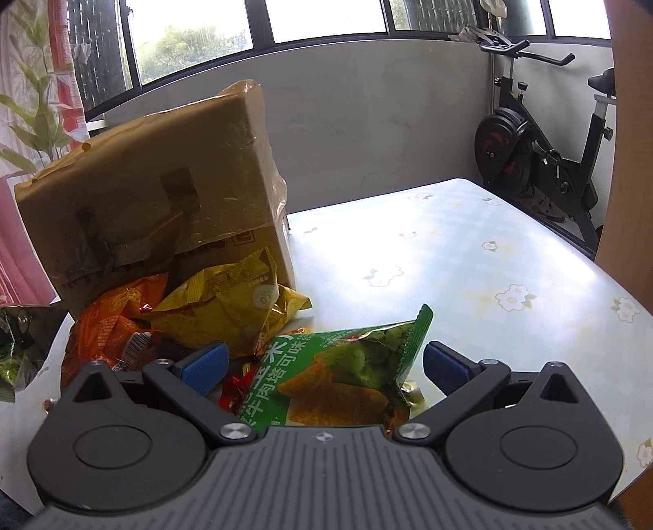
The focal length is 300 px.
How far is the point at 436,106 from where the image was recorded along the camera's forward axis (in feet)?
4.953

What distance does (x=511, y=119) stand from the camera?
3.868 feet

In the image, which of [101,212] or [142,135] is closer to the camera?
[142,135]

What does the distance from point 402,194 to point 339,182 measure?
1157 millimetres

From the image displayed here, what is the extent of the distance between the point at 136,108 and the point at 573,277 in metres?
1.770

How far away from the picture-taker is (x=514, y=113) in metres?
1.158

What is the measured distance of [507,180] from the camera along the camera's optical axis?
139.1cm

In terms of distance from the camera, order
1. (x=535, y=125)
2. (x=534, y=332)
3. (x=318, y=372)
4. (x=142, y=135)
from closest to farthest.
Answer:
(x=318, y=372)
(x=142, y=135)
(x=534, y=332)
(x=535, y=125)

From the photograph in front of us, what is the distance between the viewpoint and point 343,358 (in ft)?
0.483

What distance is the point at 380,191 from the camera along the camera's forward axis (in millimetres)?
1721

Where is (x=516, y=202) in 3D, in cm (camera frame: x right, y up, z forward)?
(108.9, 38.3, 145.8)

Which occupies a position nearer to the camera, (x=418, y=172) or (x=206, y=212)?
(x=206, y=212)

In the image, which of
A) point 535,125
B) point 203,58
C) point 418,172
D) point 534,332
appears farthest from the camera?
point 418,172

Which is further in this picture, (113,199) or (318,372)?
(113,199)

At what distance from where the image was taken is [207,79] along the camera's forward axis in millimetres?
1217

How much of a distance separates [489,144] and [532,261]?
4.824 ft

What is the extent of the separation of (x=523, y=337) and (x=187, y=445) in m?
0.261

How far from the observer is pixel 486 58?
1.355 metres

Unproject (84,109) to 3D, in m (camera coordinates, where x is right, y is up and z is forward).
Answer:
(-1.432, 0.956, 1.203)

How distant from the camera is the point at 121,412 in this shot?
0.053 metres

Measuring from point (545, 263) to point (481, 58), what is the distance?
1.827 metres

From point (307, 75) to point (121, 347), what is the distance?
1.544m

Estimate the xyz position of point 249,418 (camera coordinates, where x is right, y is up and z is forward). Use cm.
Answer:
(-3.6, -7.2, 13.3)
